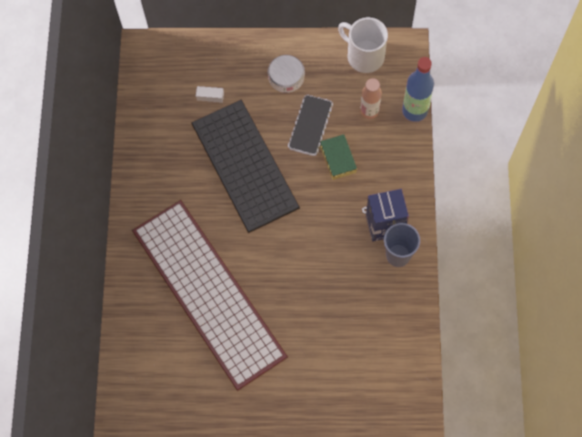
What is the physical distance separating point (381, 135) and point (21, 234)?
136.7 cm

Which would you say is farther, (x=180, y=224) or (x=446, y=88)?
(x=446, y=88)

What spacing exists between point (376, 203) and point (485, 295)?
1.066 m

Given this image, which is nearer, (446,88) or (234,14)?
(234,14)

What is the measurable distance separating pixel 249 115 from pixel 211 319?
0.490m

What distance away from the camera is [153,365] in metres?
2.355

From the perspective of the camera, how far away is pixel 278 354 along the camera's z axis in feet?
7.681

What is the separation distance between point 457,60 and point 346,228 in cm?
129.7

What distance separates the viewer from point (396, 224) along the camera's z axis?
92.08 inches

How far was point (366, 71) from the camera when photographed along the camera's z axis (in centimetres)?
257.6

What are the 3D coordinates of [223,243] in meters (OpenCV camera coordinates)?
(-0.151, 0.056, 2.445)

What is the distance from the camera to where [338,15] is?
3.106 metres

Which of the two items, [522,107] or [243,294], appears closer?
[243,294]

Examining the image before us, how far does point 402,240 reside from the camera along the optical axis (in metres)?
2.410

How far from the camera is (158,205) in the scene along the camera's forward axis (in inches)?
97.59

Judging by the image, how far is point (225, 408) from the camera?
232.2 cm

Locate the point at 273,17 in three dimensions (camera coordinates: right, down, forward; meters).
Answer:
(-0.050, -0.570, 3.119)

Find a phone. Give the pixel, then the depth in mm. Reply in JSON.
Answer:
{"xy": [310, 125], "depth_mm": 2530}

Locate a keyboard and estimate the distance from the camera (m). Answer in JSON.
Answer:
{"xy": [209, 295], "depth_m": 2.388}
